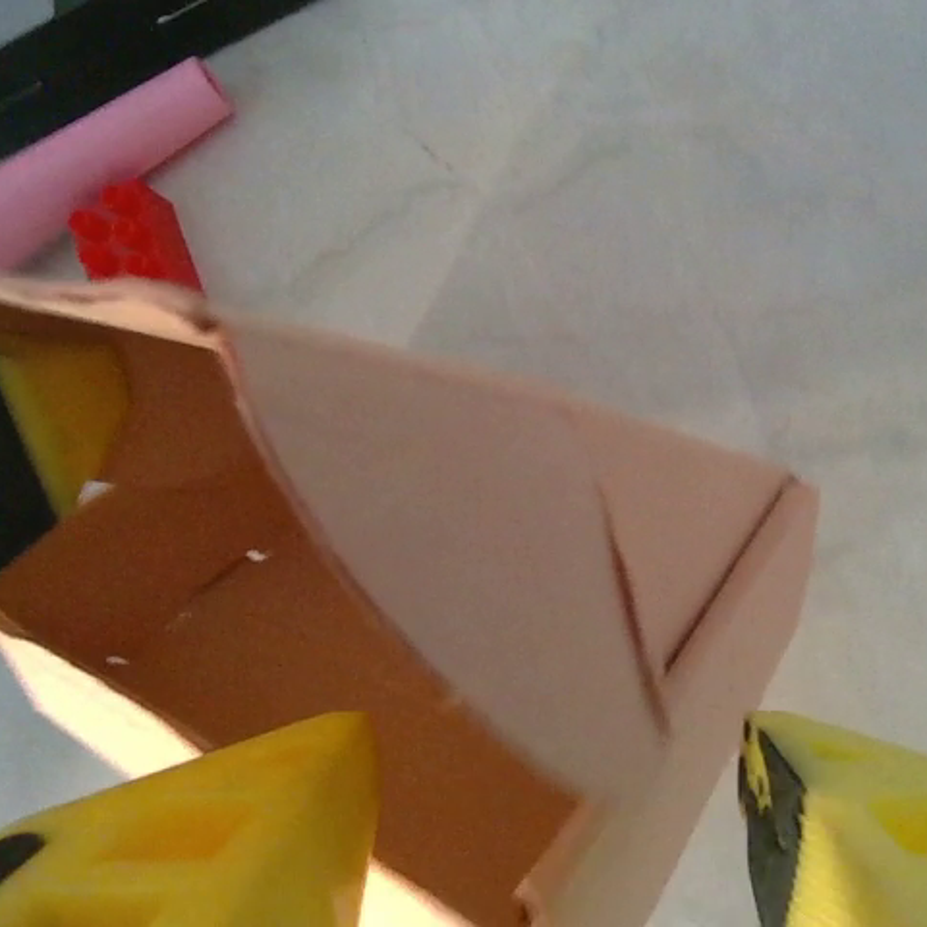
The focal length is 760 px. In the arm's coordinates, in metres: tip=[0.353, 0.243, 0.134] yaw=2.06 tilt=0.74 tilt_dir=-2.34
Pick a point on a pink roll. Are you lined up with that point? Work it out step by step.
Pink roll: at (6, 211)
Going straight down, the gripper lands at: (679, 694)
Error right in the image ≈ -0.234 m
Error up in the image ≈ 0.172 m
Image right, in the arm's axes = (cos(yaw), sin(yaw)) = (cos(2.06), sin(2.06)) = (-0.470, 0.883)
Image up, in the arm's axes = (-sin(yaw), cos(yaw)) = (-0.883, -0.470)
Move = error right · image right + error up · image up = -0.234 · (-0.470, 0.883) + 0.172 · (-0.883, -0.470) = (-0.042, -0.287) m
New position = tip + move = (0.353, 0.243) + (-0.042, -0.287) = (0.311, -0.044) m
Length of the move = √((-0.042)² + (-0.287)²) = 0.290 m
Lined up (within 0.02 m)? 0.290 ≥ 0.02, so no
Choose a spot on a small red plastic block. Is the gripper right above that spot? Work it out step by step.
Small red plastic block: at (126, 236)
Going straight down, the gripper lands at: (679, 694)
Error right in the image ≈ -0.182 m
Error up in the image ≈ 0.156 m
Image right, in the arm's axes = (cos(yaw), sin(yaw)) = (cos(2.06), sin(2.06)) = (-0.470, 0.883)
Image up, in the arm's axes = (-sin(yaw), cos(yaw)) = (-0.883, -0.470)
Move = error right · image right + error up · image up = -0.182 · (-0.470, 0.883) + 0.156 · (-0.883, -0.470) = (-0.052, -0.234) m
New position = tip + move = (0.353, 0.243) + (-0.052, -0.234) = (0.301, 0.009) m
Length of the move = √((-0.052)² + (-0.234)²) = 0.240 m
Lined up (within 0.02 m)? 0.240 ≥ 0.02, so no
